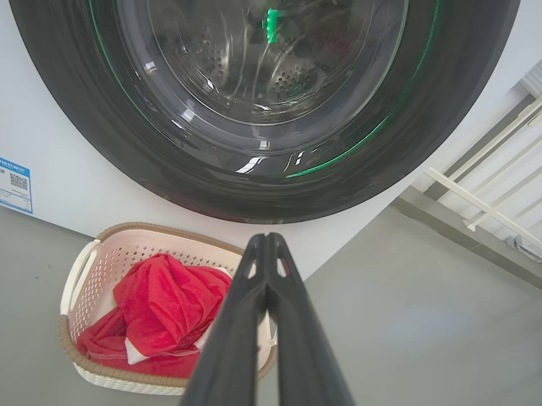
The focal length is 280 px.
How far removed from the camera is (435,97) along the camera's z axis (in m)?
0.325

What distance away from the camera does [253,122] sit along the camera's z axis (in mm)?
410

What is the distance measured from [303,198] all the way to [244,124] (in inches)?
5.59

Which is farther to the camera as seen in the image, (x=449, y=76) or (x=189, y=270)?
(x=189, y=270)

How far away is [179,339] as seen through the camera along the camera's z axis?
0.386 m

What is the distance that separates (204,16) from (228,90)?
3.64 inches

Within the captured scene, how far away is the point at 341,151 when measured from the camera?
0.396 meters

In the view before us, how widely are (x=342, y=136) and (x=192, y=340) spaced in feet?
1.249

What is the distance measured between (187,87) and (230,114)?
0.070m

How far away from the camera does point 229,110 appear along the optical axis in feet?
1.324

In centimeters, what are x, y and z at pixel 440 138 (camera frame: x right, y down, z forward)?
(20.7, -7.9, 33.6)

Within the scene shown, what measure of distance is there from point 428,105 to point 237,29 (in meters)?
0.255

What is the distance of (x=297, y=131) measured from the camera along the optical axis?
16.08 inches

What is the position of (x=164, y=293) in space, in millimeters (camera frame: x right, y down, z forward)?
(-164, 138, 405)

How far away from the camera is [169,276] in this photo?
428 mm

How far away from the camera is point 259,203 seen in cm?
42.3

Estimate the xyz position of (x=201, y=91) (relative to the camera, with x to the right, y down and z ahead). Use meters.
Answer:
(-0.100, -0.159, 0.391)

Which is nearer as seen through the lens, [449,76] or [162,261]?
[449,76]

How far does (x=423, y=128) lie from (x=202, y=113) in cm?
29.8

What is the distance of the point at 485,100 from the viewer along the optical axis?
0.324 meters
